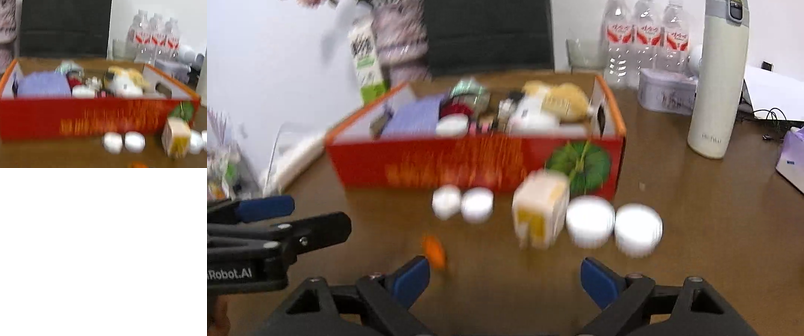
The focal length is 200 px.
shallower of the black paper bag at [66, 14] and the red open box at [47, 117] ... The red open box
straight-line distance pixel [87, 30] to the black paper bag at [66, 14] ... 7.6 cm
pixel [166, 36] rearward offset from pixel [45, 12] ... 17.8 cm
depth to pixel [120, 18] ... 66.4 cm
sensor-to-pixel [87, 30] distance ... 54.8 cm
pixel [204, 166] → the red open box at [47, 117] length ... 23.4 cm
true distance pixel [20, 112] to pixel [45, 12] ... 36.5 cm
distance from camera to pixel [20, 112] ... 23.1 cm
